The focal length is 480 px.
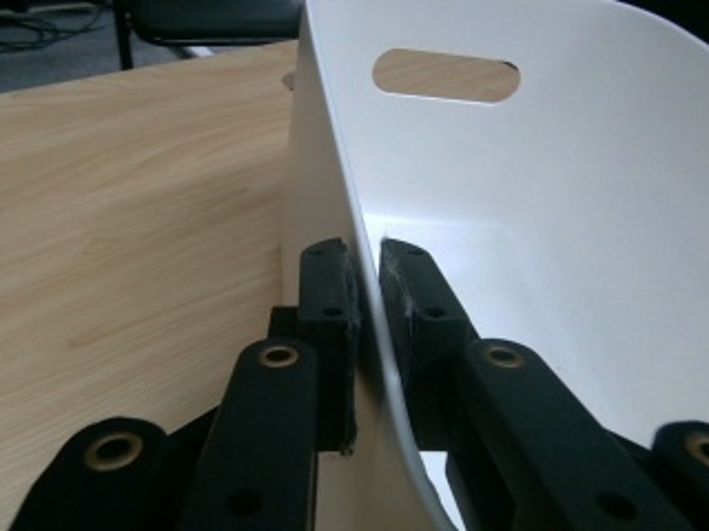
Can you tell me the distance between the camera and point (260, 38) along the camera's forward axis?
973mm

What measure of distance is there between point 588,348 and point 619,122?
123 millimetres

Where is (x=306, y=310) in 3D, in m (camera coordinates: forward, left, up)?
(0.080, 0.008, -0.008)

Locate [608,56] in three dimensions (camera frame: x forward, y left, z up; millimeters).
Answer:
(263, -133, 110)

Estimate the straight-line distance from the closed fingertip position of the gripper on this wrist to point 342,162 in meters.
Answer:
0.036

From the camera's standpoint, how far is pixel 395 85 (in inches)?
18.82

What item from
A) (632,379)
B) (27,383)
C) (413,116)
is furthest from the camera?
(413,116)

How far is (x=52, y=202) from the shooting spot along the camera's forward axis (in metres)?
0.283

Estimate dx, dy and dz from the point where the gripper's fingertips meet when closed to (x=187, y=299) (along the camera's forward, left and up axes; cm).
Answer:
(14.0, 9.1, -1.1)

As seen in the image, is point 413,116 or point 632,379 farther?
point 413,116

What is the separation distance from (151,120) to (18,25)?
5.845 feet

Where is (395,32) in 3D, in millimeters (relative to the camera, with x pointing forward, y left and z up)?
(246, -20, 119)

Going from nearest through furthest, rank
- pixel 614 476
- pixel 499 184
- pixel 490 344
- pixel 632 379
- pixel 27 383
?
pixel 614 476 < pixel 490 344 < pixel 27 383 < pixel 632 379 < pixel 499 184

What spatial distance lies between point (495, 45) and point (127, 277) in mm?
235

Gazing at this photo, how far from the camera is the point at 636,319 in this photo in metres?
0.257

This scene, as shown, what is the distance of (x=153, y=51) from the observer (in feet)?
5.260

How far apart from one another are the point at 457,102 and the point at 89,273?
0.747 feet

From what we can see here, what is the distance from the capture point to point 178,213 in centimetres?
29.8

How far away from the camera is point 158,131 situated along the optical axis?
354mm

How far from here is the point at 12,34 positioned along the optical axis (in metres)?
1.574

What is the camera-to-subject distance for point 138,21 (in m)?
0.888

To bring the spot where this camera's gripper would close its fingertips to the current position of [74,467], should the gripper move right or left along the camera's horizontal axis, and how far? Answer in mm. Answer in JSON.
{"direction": "left", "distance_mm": 33}

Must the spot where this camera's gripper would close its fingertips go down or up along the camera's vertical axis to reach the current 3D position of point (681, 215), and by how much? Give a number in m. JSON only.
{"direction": "up", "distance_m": 0.032}

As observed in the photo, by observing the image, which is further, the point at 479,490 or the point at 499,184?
the point at 499,184

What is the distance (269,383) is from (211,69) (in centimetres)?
43.7

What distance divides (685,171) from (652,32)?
2.86 inches
